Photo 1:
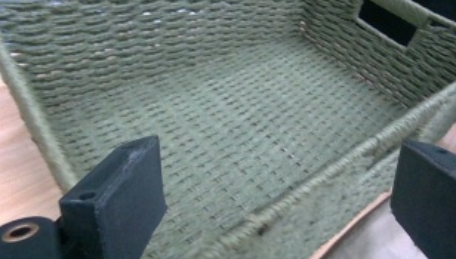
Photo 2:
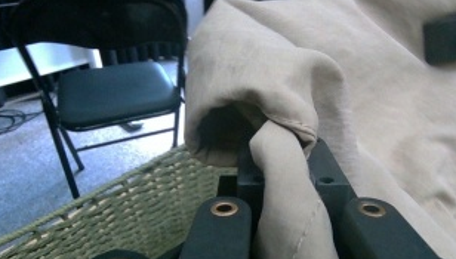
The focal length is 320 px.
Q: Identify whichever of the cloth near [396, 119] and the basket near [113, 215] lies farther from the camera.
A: basket
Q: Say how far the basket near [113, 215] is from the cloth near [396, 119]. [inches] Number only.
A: 10.0
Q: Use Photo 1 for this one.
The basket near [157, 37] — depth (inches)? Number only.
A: 13.8
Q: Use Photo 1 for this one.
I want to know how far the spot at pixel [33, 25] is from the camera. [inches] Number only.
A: 10.8
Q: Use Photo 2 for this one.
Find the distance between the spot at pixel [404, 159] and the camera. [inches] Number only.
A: 6.1
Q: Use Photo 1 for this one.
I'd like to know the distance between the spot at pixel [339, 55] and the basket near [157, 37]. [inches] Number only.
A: 9.8
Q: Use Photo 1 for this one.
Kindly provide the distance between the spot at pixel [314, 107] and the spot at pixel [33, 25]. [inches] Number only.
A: 11.2
